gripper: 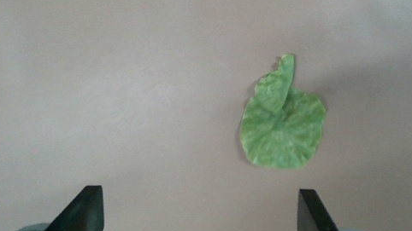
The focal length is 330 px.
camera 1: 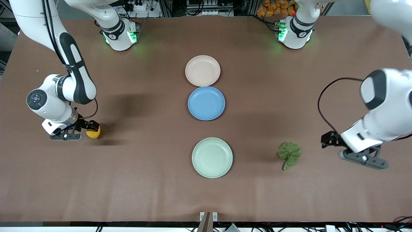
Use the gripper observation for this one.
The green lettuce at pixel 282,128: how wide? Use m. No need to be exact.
0.10 m
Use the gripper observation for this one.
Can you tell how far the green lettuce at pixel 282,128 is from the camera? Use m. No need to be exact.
0.43 m
